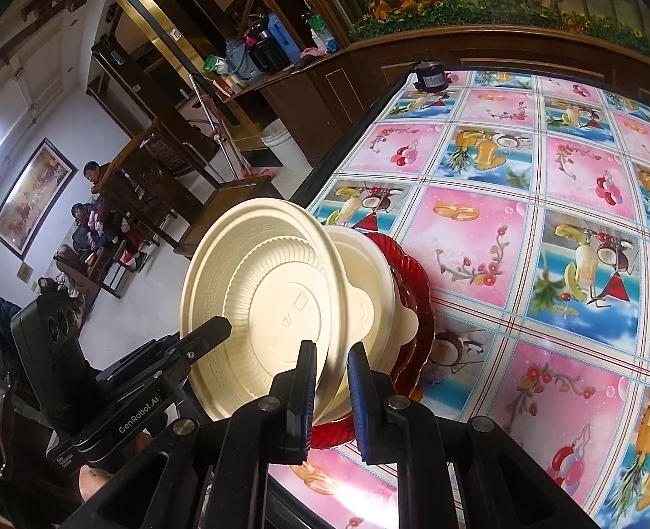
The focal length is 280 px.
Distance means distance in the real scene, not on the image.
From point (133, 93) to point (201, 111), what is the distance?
1270 mm

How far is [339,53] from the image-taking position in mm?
1118

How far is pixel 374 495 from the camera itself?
0.528ft

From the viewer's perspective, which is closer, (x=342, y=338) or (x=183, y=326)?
(x=342, y=338)

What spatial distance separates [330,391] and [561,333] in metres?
0.20

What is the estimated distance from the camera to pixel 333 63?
1.18m

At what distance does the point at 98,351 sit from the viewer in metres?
2.23

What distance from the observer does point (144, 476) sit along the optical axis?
46 mm

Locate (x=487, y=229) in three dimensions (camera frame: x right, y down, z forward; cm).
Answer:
(16.7, -3.8, 25.1)

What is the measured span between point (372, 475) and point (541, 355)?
0.17 m

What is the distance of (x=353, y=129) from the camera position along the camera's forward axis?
1.589 ft

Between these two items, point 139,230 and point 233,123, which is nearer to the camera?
point 233,123

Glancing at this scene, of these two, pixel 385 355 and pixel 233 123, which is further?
pixel 233 123

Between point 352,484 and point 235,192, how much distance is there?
1210 mm

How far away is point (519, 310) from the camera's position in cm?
19.5

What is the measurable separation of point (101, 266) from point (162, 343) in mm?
3247

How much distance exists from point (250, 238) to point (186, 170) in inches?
163.79

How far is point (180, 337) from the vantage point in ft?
0.63

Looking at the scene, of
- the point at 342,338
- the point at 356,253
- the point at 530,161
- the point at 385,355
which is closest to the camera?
the point at 342,338

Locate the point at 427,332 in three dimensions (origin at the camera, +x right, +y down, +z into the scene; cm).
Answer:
(7.2, 4.7, 18.2)

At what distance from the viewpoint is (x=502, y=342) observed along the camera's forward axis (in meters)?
0.19

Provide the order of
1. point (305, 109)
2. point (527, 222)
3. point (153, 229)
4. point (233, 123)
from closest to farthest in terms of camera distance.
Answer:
point (527, 222) → point (153, 229) → point (305, 109) → point (233, 123)

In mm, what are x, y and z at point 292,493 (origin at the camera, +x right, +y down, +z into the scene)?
(-29, 203, 186)
